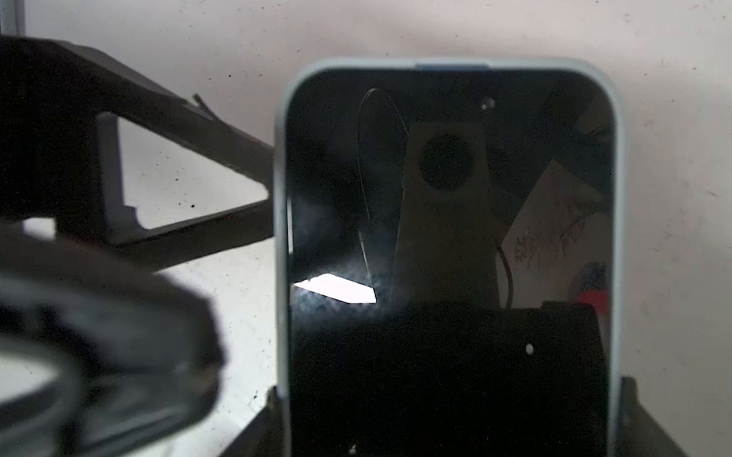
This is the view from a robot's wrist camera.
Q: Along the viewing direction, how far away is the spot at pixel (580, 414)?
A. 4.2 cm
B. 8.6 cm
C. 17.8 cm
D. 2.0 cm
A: B.
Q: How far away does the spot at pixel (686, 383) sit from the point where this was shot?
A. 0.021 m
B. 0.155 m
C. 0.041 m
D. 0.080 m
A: B.
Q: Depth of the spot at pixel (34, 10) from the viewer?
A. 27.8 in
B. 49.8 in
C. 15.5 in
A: C.
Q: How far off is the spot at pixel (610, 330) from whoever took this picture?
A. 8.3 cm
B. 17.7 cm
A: A.
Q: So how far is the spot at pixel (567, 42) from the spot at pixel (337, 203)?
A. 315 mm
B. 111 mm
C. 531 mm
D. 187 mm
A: D.
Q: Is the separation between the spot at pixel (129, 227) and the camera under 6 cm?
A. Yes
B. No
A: B.
